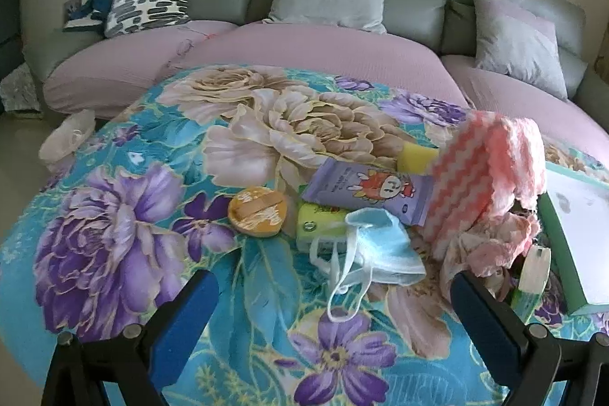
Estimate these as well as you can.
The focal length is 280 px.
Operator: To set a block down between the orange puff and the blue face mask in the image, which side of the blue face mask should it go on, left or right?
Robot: left
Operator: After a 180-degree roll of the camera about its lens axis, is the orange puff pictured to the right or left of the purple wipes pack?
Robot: right
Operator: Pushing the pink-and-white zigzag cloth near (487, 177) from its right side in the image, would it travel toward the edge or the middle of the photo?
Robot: the middle
